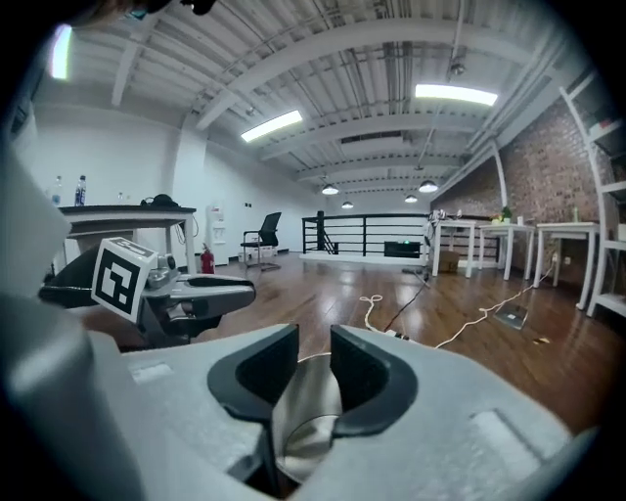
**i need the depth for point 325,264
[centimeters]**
The depth is 267.2 cm.

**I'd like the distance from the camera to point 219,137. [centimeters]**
I'd say 234.6 cm.

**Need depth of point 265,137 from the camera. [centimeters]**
Somewhere near 289.0 cm.

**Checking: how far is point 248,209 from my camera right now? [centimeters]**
Approximately 341.3 cm.

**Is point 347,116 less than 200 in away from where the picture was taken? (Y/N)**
Y

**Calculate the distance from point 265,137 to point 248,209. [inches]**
It's about 71.2 in.

